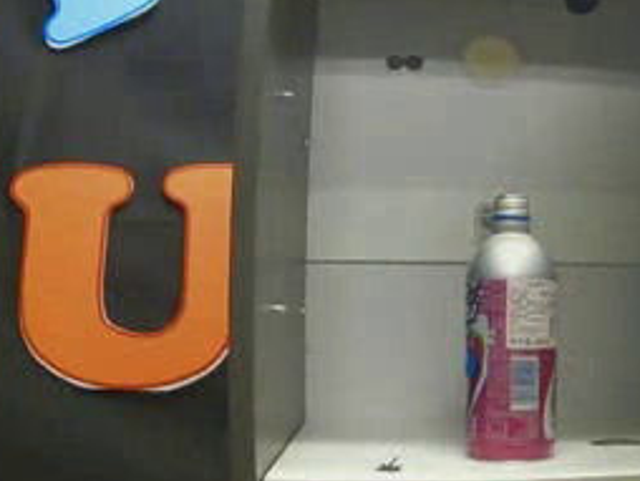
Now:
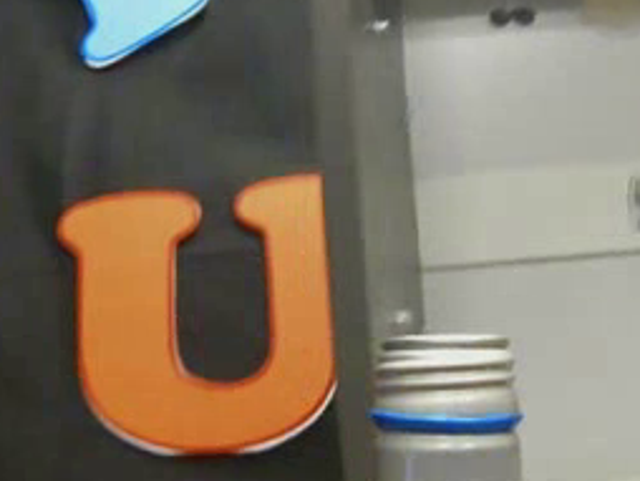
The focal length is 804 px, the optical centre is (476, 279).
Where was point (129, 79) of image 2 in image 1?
[84, 61]
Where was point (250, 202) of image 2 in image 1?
[176, 181]
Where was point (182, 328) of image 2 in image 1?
[109, 283]
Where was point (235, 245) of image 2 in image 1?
[160, 216]
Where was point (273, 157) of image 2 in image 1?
[200, 143]
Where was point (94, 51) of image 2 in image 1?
[55, 34]
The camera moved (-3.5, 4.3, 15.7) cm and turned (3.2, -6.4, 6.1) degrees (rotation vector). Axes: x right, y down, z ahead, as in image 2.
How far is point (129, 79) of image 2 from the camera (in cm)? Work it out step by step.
In image 1: (84, 61)
Lens distortion: too large to triangulate
Depth ≈ 80.4 cm
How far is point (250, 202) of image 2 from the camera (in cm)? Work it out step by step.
In image 1: (176, 181)
Lens distortion: too large to triangulate
Depth ≈ 76.6 cm
